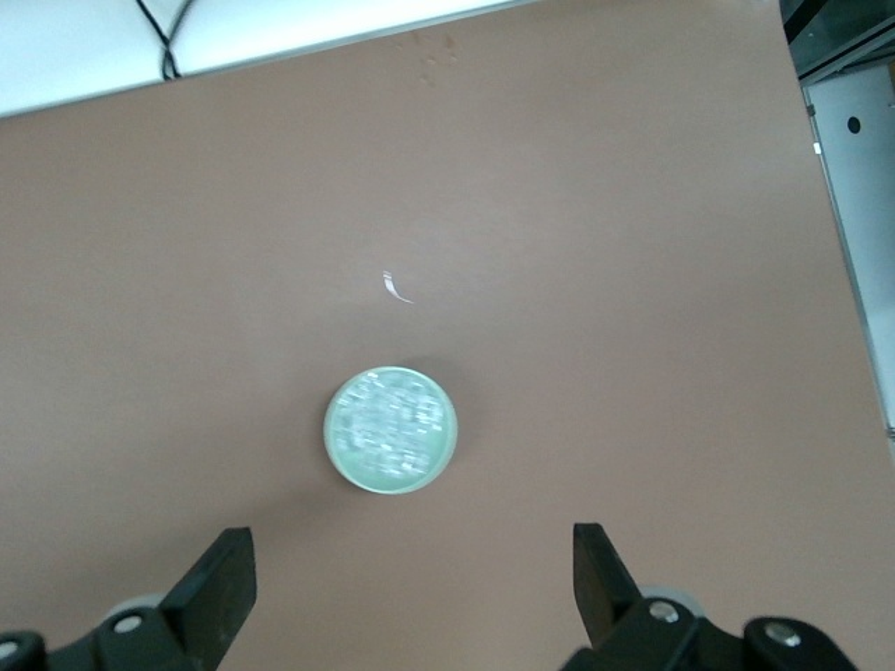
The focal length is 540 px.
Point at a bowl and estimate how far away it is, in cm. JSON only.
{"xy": [390, 429], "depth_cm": 59.1}
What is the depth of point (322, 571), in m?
0.613
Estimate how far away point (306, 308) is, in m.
0.606
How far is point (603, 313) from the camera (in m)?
0.665
